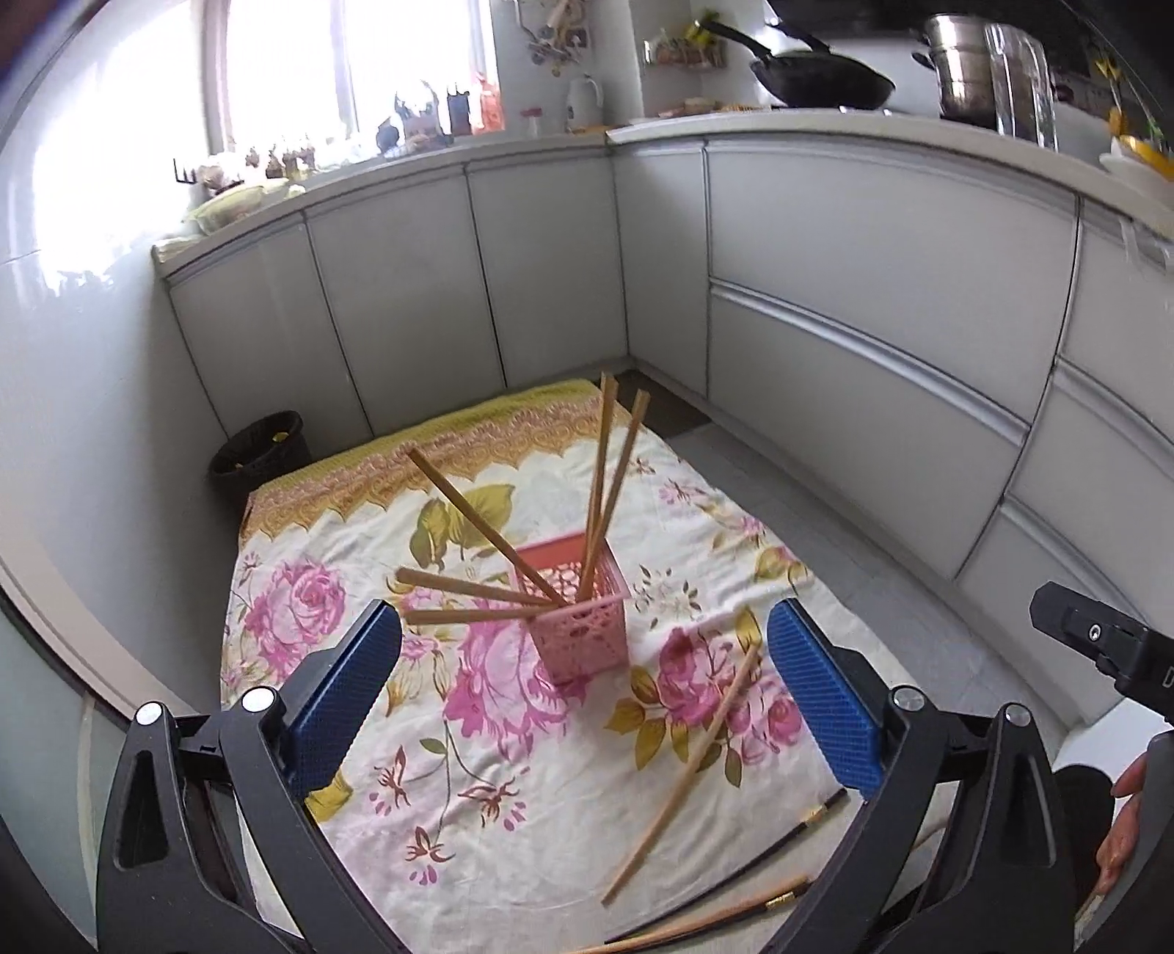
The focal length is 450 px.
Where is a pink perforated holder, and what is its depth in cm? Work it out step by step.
Position in the image: (585, 637)
Opposite edges: (531, 618), (629, 592)
Apparent size = √((629 - 531)² + (618 - 592)²) = 101 px
Physical size ≈ 6.8 cm
Depth = focal length · physical size / apparent size = 450 · 6.8 / 101 = 30.3 cm
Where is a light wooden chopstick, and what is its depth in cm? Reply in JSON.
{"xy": [687, 780], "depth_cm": 27.1}
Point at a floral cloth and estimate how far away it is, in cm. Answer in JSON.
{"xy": [491, 796], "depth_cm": 27.2}
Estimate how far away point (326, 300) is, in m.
0.90
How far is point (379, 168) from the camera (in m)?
0.78
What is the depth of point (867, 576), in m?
0.74
